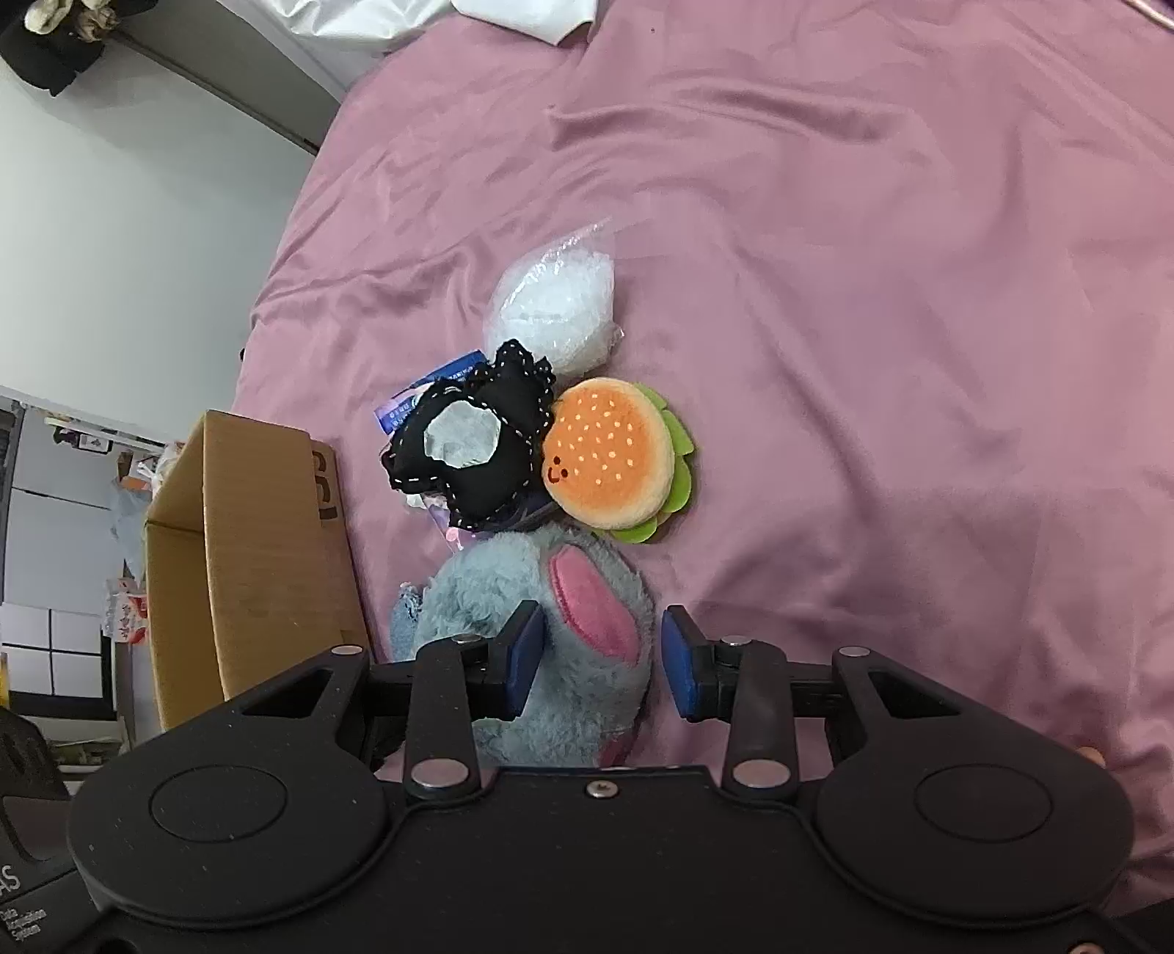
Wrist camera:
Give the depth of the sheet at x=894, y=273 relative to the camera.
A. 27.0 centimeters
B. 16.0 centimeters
B

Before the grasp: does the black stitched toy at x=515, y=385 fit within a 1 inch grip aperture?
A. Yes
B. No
B

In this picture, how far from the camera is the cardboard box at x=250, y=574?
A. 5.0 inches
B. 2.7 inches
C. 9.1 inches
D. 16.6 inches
C

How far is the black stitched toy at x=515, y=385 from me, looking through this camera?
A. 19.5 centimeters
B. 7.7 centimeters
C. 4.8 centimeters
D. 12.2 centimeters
A

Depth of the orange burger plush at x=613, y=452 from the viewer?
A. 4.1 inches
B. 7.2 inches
B

